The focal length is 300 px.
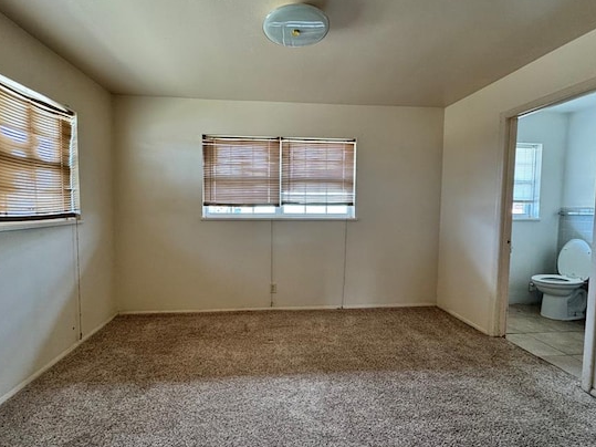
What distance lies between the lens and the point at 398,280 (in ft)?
12.2

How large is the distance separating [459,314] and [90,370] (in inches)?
139

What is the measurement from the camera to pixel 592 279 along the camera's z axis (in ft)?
6.77

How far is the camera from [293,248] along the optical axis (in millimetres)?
3504

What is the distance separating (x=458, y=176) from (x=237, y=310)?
9.59 ft

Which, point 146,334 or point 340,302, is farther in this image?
point 340,302

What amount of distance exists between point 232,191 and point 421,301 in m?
2.65

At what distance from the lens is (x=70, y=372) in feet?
6.98

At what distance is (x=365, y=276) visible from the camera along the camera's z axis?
365 cm

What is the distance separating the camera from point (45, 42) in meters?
2.10

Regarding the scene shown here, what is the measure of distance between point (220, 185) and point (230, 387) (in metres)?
2.09

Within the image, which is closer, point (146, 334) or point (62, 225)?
point (62, 225)

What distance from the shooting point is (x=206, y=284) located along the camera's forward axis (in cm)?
339

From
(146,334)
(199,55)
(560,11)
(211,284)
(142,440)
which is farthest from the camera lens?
(211,284)

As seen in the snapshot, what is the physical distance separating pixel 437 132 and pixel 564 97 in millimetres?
1432

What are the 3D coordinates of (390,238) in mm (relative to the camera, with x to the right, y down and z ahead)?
(1111, 181, 3663)

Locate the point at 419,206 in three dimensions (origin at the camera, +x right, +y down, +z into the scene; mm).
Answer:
(1465, -207, 3694)

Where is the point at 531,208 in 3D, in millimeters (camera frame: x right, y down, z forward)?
(2950, -188, 3921)

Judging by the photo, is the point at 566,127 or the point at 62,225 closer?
the point at 62,225

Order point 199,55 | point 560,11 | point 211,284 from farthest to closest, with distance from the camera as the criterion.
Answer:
point 211,284, point 199,55, point 560,11

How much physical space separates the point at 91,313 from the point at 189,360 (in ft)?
3.87

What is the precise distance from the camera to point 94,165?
2.81 m

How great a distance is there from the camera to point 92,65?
97.2 inches
